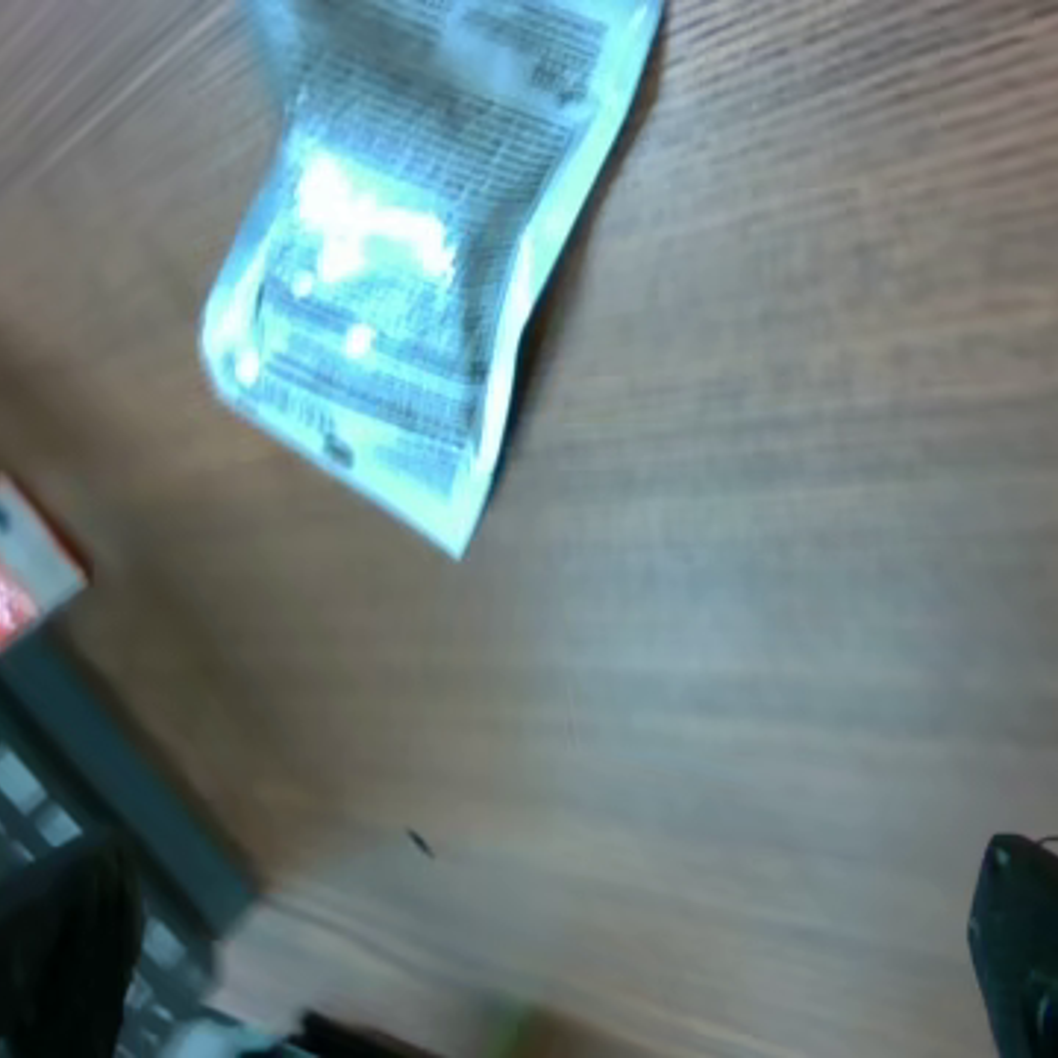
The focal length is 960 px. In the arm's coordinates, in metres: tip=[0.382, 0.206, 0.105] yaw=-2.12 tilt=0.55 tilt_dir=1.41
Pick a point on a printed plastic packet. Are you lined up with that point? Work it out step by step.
Printed plastic packet: at (456, 98)
Going straight down, the gripper lands at: (865, 406)
Error right in the image ≈ -0.077 m
Error up in the image ≈ 0.047 m
Image right, in the arm's axes = (cos(yaw), sin(yaw)) = (cos(-2.12), sin(-2.12)) = (-0.522, -0.853)
Image up, in the arm's axes = (-sin(yaw), cos(yaw)) = (0.853, -0.522)
Move = error right × image right + error up × image up = -0.077 × (-0.522, -0.853) + 0.047 × (0.853, -0.522) = (0.080, 0.041) m
Target = tip + move = (0.382, 0.206) + (0.080, 0.041) = (0.462, 0.247) m
Length of the move = √(0.080² + 0.041²) = 0.090 m
Lined up (within 0.02 m)? 0.090 ≥ 0.02, so no
